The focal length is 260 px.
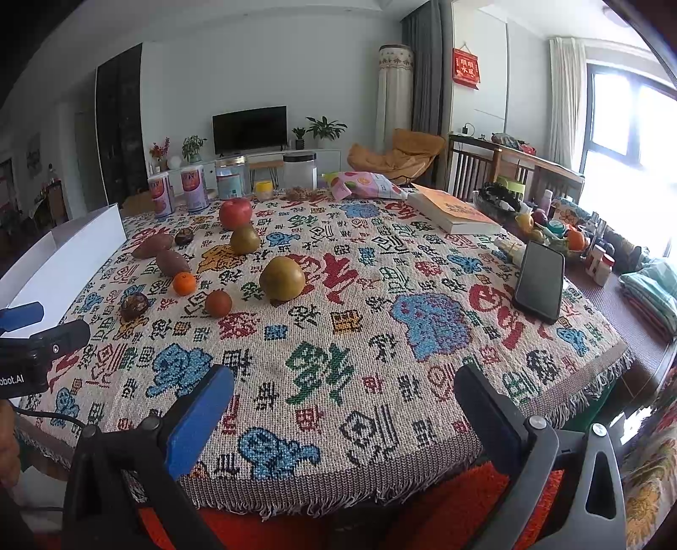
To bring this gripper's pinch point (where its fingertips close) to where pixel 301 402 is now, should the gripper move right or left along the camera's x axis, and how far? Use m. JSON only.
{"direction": "left", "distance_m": 0.034}

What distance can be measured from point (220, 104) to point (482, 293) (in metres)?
3.248

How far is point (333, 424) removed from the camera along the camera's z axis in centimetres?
17.9

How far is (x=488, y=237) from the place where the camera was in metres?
0.473

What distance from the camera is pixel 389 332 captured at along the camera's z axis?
0.259 meters

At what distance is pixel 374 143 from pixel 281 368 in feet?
10.153

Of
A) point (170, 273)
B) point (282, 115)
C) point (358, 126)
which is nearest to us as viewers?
point (170, 273)

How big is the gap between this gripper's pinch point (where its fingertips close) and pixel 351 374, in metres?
0.097

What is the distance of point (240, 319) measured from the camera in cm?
27.2

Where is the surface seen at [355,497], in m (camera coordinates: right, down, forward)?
(0.009, 0.147, 0.142)

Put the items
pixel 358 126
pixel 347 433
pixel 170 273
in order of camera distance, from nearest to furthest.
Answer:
pixel 347 433 → pixel 170 273 → pixel 358 126

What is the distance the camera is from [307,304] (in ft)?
0.970

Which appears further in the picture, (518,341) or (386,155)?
(386,155)

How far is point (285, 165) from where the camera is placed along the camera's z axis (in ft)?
1.909

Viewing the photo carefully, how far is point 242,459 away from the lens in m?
0.149

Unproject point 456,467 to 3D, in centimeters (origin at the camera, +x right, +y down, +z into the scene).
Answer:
(8.9, 13.7, 15.3)

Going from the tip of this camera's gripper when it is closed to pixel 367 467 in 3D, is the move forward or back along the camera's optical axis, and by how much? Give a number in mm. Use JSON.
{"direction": "forward", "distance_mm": 22}

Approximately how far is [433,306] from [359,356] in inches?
4.53

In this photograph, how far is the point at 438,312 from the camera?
0.285 metres

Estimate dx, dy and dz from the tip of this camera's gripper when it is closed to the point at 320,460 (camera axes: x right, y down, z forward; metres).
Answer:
(-0.017, 0.084, 0.026)

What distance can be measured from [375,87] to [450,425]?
329.7 cm

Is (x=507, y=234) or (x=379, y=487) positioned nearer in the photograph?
(x=379, y=487)

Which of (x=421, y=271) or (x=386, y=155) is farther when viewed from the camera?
(x=386, y=155)

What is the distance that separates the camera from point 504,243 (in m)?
0.397

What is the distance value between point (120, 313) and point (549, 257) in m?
0.636

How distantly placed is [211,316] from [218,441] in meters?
0.149

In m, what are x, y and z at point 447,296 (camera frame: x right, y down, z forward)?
(0.131, 0.008, 0.309)
